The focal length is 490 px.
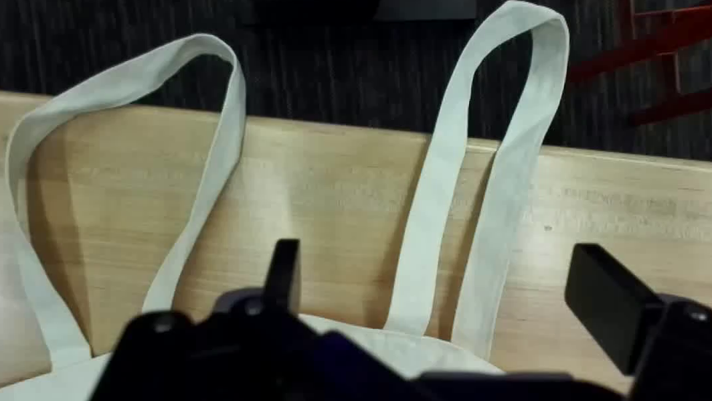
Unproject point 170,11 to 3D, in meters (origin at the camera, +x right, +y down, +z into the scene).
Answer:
(-0.469, -0.480, 1.242)

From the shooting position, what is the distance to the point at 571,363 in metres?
0.333

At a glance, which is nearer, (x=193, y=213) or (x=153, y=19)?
(x=193, y=213)

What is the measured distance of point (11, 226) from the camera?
0.307 meters

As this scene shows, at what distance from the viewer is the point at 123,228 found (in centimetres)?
31.1

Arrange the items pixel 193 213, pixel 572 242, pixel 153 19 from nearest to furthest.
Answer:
pixel 193 213, pixel 572 242, pixel 153 19

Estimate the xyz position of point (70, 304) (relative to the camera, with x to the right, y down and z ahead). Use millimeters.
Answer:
(-184, 67, 313)

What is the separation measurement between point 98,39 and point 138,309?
1160 millimetres

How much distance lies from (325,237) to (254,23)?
105.9cm

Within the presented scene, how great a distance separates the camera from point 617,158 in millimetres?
324

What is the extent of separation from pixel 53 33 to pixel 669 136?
1.630m

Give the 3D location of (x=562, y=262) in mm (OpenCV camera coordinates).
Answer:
(137, 41, 328)

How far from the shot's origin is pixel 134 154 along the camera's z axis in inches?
12.15

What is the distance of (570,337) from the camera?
33.2 cm

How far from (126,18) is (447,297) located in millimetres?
1235

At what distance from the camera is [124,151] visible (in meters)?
0.308

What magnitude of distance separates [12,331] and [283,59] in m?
1.055

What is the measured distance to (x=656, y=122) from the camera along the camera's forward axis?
1.334 meters

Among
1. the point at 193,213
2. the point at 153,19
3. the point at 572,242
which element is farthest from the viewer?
the point at 153,19

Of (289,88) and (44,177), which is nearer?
(44,177)

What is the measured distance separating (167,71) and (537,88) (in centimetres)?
24.1

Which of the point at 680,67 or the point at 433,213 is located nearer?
the point at 433,213

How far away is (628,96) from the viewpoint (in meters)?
1.320
